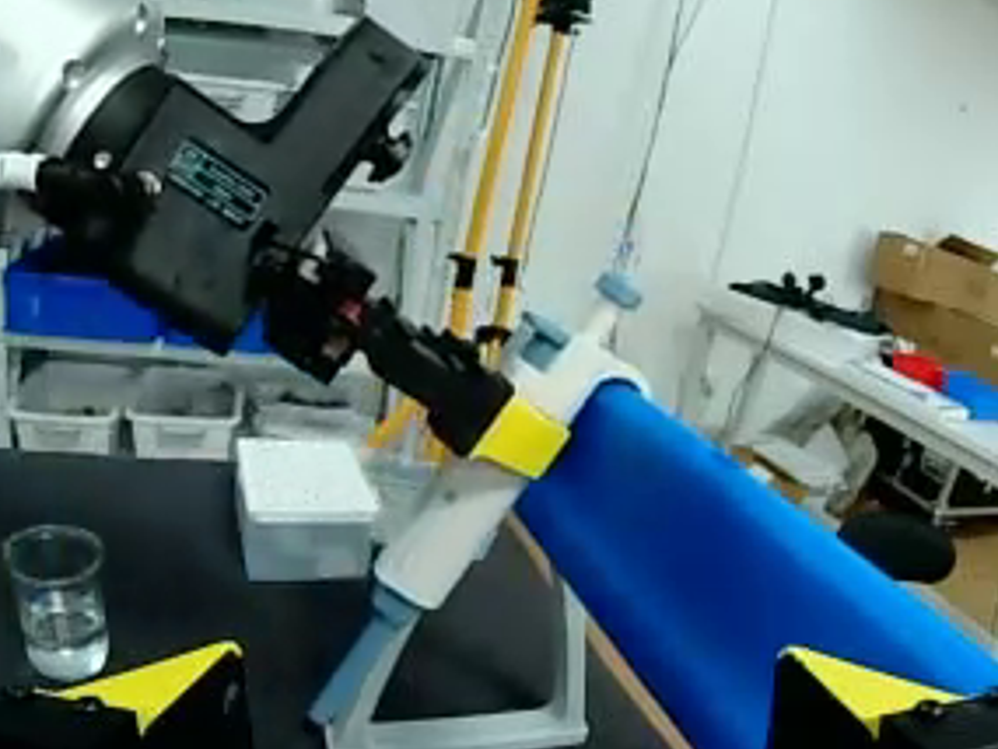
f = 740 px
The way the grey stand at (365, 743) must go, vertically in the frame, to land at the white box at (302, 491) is up.
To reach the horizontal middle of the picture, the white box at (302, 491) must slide right.
